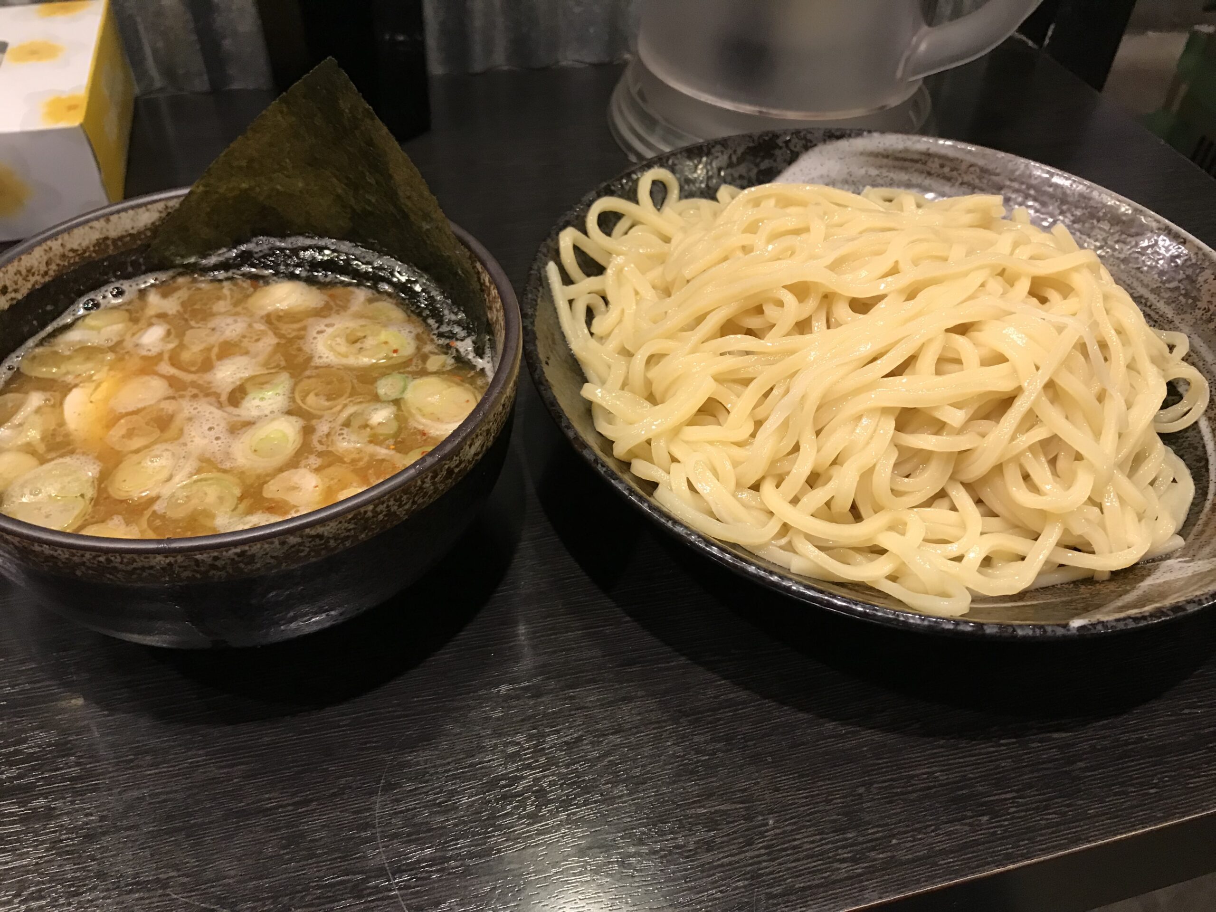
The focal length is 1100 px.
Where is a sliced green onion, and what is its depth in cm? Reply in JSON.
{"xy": [203, 495], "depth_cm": 32.6}
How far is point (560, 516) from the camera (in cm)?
41.1
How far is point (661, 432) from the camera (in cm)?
39.4
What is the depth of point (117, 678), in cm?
35.1
